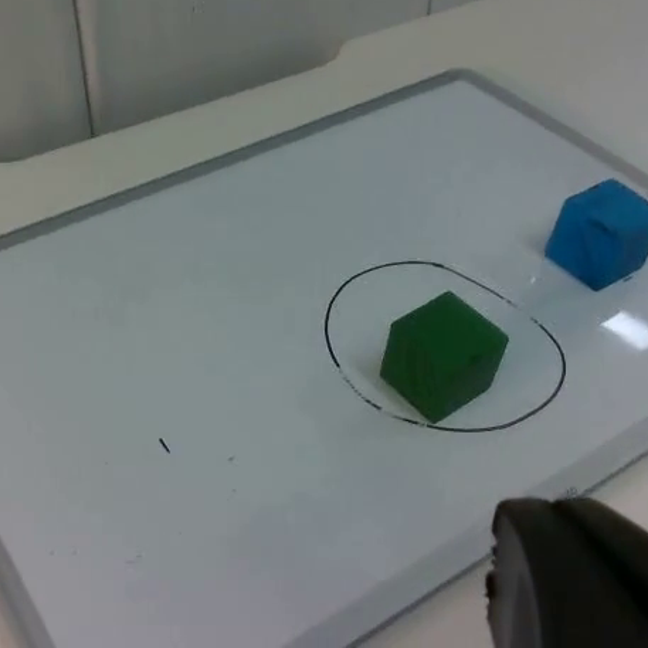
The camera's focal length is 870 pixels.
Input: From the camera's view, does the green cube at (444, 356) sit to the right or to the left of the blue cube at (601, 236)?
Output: Left
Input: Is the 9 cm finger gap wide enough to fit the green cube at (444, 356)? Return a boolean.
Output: True
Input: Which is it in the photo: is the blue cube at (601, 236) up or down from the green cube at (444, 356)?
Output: Up
